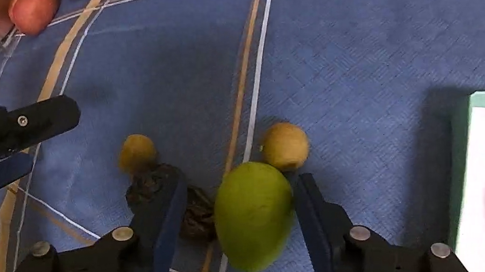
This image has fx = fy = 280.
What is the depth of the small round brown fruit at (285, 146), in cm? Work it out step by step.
Actual size ≈ 2.4 cm
Edge pixels: (265, 135), (306, 158)
Apparent size = √((306 - 265)² + (158 - 135)²) = 47 px
Distance from the camera = focal length × actual size / apparent size = 280 × 2.4 / 47 = 14.3 cm
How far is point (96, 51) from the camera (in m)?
0.249
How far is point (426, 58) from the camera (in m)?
0.144
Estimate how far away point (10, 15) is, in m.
0.332
